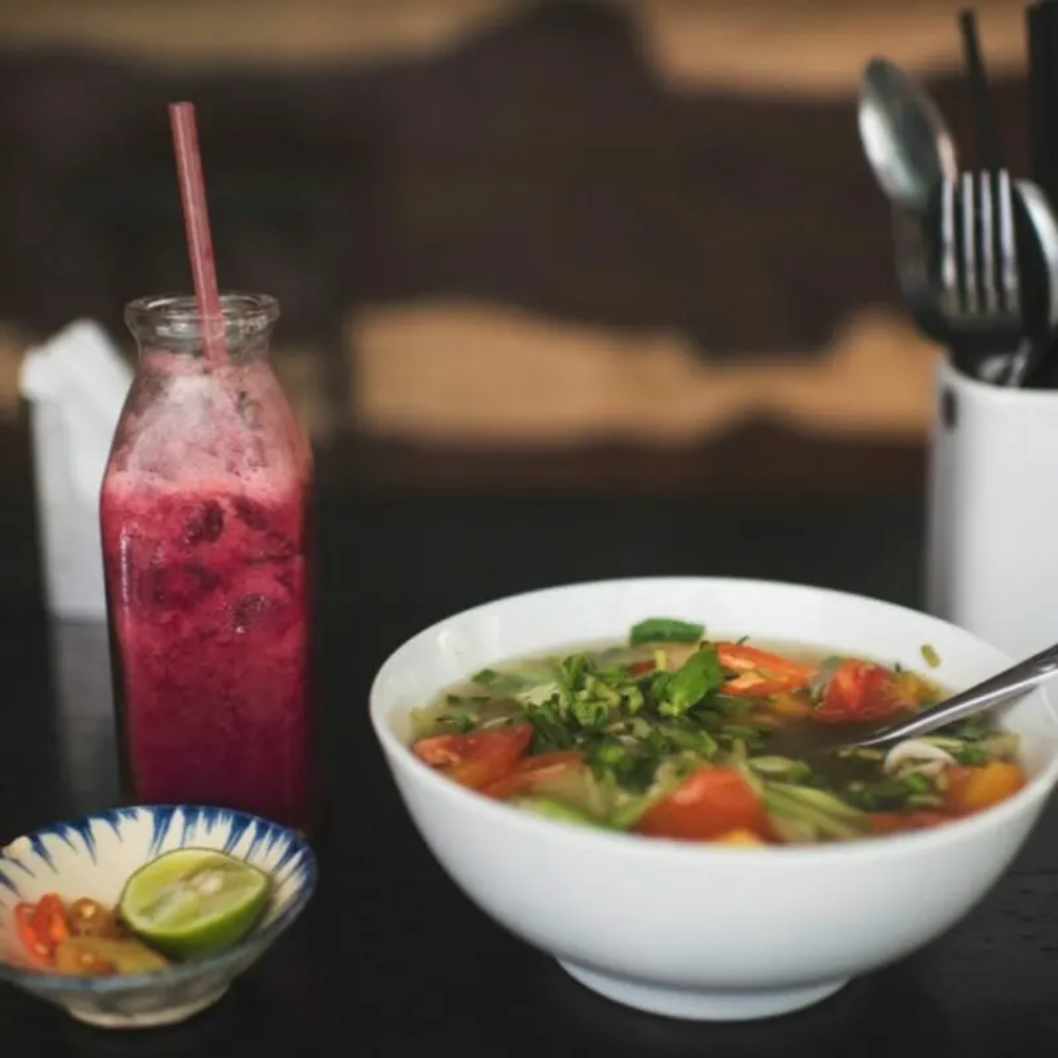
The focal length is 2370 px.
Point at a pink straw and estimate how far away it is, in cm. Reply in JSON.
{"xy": [199, 228], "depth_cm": 70.3}
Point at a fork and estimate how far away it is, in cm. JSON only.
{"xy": [981, 275], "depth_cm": 81.8}
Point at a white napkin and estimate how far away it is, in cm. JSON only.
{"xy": [73, 458], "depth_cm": 88.8}
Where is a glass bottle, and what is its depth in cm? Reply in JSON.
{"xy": [212, 568], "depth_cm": 70.3}
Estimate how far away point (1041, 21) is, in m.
0.788
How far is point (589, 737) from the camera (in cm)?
68.1
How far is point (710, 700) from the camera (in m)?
0.702
